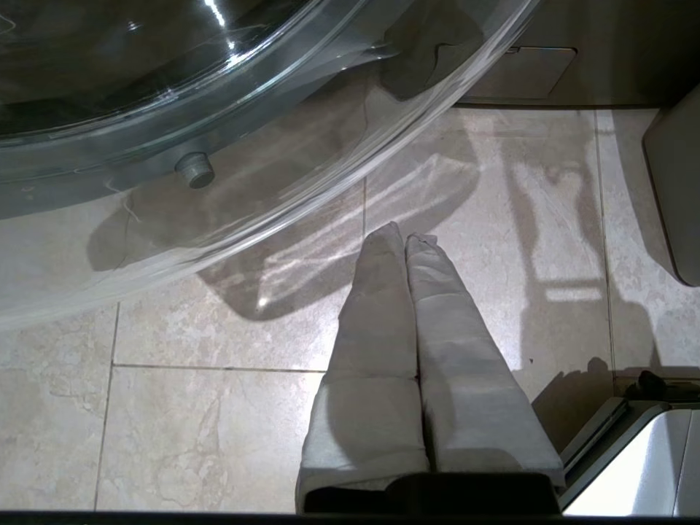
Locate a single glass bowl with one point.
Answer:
(111, 109)

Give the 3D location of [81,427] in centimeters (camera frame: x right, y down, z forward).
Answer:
(-34.8, 21.4, 61.5)

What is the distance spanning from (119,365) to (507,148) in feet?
2.007

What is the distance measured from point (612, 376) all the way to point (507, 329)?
0.487 feet

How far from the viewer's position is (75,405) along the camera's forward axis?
622 millimetres

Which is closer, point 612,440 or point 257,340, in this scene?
point 612,440

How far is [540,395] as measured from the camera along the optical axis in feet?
2.000

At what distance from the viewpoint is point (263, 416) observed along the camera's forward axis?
2.008 ft

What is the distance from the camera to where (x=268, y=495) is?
0.591 metres

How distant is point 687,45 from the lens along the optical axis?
21.05 inches

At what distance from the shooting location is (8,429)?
61.8 centimetres

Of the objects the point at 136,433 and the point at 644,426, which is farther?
the point at 136,433

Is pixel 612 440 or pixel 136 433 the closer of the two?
pixel 612 440

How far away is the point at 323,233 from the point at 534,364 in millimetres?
332

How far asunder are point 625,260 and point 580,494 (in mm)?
391

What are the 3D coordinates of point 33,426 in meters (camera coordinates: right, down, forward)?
(-0.411, 0.213, 0.618)

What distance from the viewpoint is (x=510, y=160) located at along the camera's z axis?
676 mm

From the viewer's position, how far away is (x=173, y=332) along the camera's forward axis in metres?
0.638
